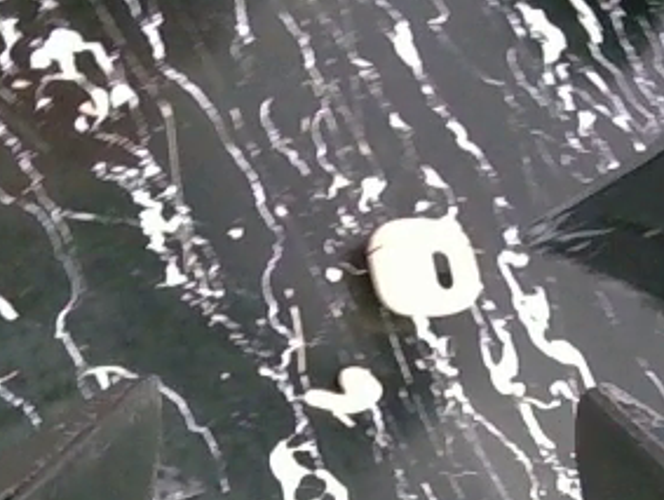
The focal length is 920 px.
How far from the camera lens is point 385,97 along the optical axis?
1.552 ft

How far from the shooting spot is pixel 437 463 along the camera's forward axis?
0.40 m

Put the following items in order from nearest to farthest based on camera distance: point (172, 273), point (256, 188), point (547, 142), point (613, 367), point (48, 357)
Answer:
point (48, 357) → point (172, 273) → point (256, 188) → point (613, 367) → point (547, 142)

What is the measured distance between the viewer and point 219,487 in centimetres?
34.0

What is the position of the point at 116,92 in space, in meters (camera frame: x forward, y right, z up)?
(0.386, -0.089, 0.065)

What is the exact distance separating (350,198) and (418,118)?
0.246ft

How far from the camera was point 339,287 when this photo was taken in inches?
16.02

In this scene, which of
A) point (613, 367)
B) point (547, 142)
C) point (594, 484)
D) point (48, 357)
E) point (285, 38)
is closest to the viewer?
point (594, 484)

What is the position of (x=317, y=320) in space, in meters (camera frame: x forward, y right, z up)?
(0.393, -0.006, -0.030)

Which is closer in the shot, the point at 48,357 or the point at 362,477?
the point at 48,357

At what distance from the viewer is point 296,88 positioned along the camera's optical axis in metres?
0.44

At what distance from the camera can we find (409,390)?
15.94 inches

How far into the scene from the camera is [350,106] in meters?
0.46

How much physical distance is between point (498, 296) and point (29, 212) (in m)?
0.23

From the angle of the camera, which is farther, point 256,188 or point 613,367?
point 613,367

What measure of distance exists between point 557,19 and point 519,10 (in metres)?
0.04

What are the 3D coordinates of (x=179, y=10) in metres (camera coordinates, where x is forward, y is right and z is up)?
(0.422, -0.069, 0.108)

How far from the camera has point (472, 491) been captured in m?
0.40

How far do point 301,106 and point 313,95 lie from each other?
11mm

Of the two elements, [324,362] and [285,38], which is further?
[285,38]

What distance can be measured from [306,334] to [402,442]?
0.205ft

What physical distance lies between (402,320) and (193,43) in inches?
6.17

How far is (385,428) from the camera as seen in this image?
1.280 ft
